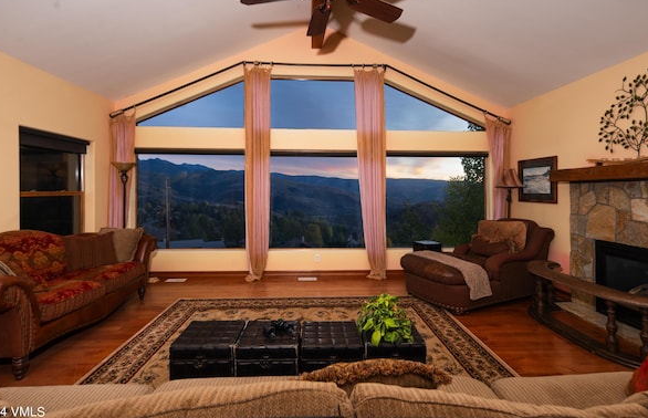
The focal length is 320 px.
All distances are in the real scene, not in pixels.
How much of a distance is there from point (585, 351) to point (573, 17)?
10.1ft

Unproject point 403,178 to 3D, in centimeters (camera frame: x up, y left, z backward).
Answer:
(54, -138, -558)

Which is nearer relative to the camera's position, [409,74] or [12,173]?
[12,173]

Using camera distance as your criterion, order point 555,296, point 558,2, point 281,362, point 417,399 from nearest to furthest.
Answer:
point 417,399 → point 281,362 → point 558,2 → point 555,296

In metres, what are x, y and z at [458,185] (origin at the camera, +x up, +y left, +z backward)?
(0.42, -2.35, -5.59)

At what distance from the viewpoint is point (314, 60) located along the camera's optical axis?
521cm

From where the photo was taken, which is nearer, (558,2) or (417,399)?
(417,399)

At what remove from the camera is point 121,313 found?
3.57 meters

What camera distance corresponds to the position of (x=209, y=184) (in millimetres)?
5378

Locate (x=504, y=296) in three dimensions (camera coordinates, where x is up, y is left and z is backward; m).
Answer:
(-1.02, -2.10, -3.75)

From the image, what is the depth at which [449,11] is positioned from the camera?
3601 mm

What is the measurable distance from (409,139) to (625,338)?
3.57m

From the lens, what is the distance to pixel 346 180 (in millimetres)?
5511

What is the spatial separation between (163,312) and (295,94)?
379 cm

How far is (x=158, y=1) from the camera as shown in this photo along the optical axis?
3358 millimetres

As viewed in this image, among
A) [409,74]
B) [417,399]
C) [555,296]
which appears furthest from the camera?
[409,74]

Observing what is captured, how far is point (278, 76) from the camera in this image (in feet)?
17.2

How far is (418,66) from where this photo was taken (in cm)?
517

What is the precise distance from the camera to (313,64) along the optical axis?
5195 millimetres

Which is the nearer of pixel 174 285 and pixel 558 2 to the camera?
pixel 558 2

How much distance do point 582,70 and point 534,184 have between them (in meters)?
1.59

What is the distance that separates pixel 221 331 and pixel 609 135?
439 cm

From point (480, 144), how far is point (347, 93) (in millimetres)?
2400
